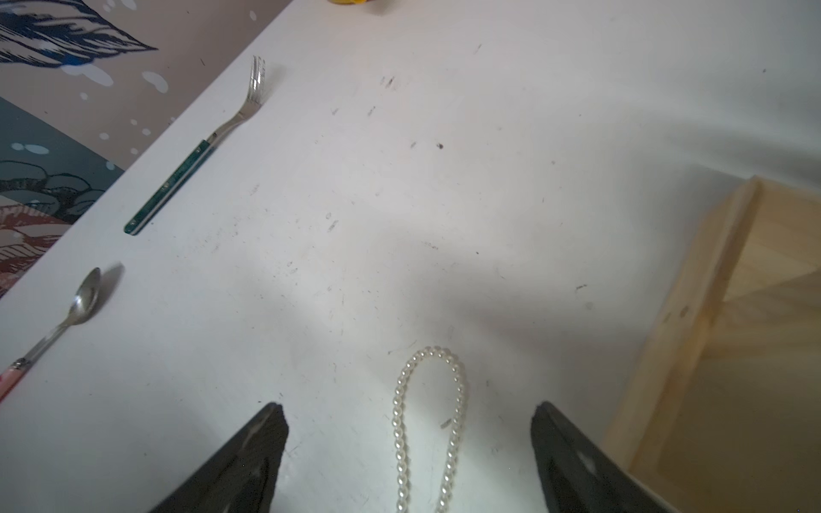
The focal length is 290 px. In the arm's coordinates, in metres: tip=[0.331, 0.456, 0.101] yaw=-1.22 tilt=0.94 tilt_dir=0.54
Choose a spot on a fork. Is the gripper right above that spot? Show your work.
Fork: at (201, 154)
Going straight down, the gripper lands at: (445, 412)
Error right in the picture ≈ -0.243 m
Error up in the picture ≈ 0.222 m
Picture right, in the arm's axes = (cos(yaw), sin(yaw)) = (cos(-1.22), sin(-1.22)) = (0.344, -0.939)
Picture up, in the arm's axes = (-sin(yaw), cos(yaw)) = (0.939, 0.344)
Move = error right × picture right + error up × picture up = -0.243 × (0.344, -0.939) + 0.222 × (0.939, 0.344) = (0.125, 0.305) m
Target = tip + move = (0.331, 0.456) + (0.125, 0.305) = (0.456, 0.761) m
Length of the move = √(0.125² + 0.305²) = 0.330 m
Lined up (within 0.02 m)? 0.330 ≥ 0.02, so no
